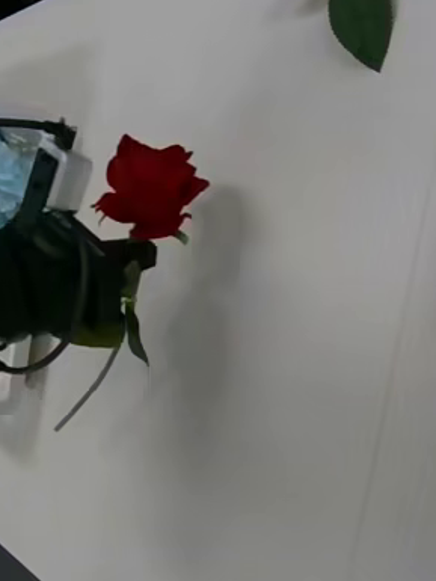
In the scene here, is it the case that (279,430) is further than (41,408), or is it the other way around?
(41,408)

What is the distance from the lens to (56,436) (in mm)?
683

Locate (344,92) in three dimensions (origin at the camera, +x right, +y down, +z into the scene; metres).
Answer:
(0.095, -0.147, 0.467)

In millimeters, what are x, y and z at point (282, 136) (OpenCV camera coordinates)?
(53, -124, 504)

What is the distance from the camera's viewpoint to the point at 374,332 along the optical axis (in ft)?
1.37

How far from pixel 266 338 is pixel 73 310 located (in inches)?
6.13

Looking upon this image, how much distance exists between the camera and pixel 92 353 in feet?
2.14

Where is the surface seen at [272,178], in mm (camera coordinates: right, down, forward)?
(45, -90, 505)

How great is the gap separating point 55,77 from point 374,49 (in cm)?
47.3

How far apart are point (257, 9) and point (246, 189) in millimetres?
156

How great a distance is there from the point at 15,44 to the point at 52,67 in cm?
12.6

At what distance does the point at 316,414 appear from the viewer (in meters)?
0.44

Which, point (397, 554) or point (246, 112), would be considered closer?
point (397, 554)

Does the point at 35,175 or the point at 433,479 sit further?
the point at 35,175

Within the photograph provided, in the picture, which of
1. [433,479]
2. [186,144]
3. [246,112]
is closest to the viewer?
[433,479]

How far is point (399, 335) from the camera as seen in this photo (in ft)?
1.33

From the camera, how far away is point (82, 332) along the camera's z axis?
17.54 inches

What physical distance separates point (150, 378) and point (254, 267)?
6.35 inches

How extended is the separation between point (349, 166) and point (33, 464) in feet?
1.69

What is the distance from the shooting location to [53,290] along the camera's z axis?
432 mm

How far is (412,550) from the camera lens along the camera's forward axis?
0.37m

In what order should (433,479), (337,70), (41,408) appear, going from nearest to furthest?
1. (433,479)
2. (337,70)
3. (41,408)

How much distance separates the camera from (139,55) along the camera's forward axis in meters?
0.66
